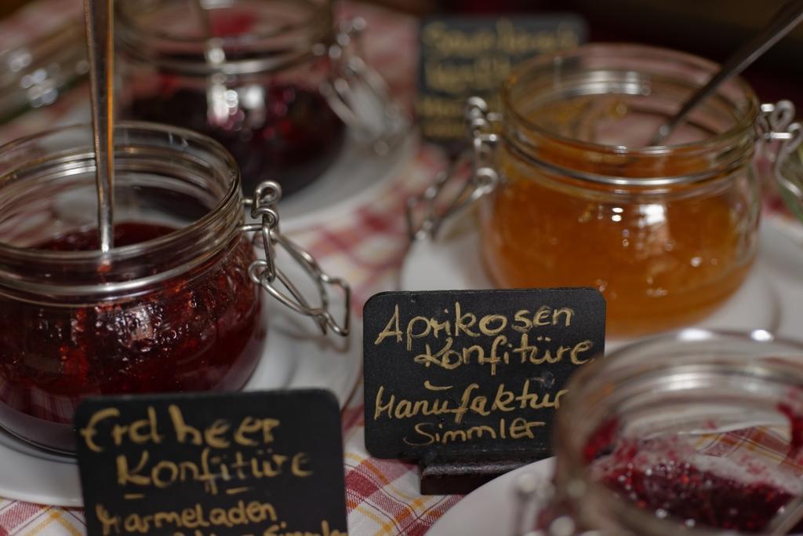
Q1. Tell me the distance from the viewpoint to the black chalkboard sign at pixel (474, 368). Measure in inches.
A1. 18.3 in.

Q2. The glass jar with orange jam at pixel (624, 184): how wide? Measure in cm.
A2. 11.4 cm.

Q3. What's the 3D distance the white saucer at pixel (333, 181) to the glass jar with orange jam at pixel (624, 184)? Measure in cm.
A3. 19.3 cm.

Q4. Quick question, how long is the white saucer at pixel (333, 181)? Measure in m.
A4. 0.156 m.

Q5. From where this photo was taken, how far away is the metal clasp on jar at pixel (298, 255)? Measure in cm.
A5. 50.9 cm.

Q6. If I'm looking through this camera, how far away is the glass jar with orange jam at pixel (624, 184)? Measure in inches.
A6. 19.4 in.

